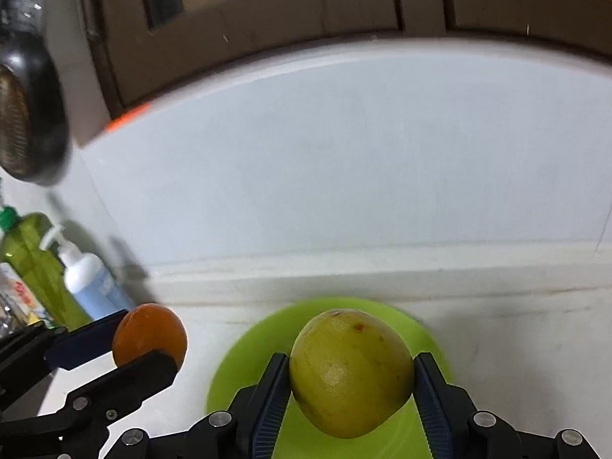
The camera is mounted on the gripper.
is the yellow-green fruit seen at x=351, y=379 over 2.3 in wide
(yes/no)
no
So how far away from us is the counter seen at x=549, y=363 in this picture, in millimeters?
Approximately 253 mm.
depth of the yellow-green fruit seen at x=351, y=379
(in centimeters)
It's roughly 9.7 cm from the lens.
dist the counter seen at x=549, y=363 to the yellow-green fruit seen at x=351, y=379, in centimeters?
Just about 25.4 cm.
